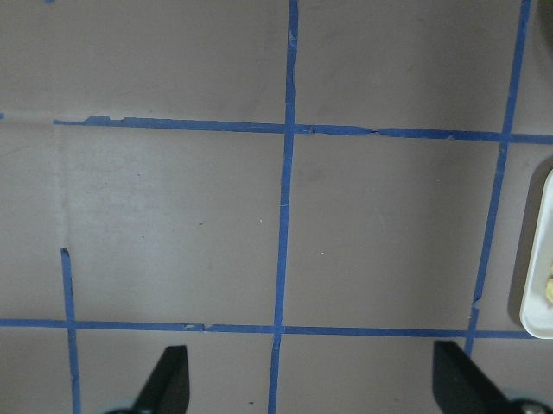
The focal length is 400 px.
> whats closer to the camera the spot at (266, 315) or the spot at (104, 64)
the spot at (104, 64)
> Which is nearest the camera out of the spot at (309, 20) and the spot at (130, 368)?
the spot at (309, 20)
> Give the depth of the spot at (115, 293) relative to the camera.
47.2 centimetres
